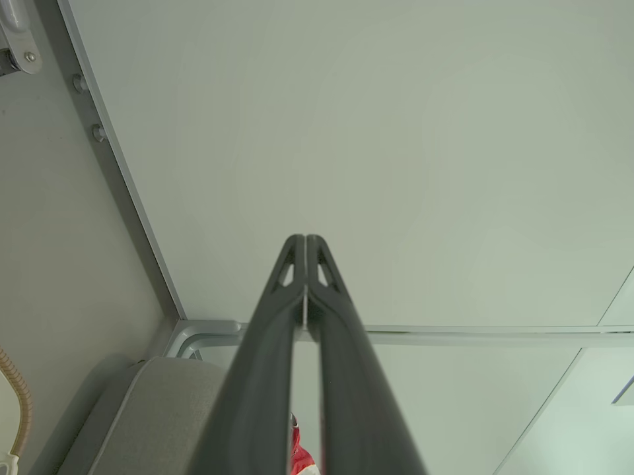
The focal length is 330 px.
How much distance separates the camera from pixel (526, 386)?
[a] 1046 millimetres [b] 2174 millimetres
[a] 1046 millimetres
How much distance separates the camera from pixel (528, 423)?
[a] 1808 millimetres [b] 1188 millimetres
[b] 1188 millimetres
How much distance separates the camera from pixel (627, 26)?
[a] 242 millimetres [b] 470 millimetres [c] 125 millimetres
[b] 470 millimetres
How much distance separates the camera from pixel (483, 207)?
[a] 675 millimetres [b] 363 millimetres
[a] 675 millimetres
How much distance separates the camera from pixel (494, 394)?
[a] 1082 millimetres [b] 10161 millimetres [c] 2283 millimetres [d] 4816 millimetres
[a] 1082 millimetres
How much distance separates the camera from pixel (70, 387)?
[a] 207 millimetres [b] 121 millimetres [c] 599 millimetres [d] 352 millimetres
[c] 599 millimetres
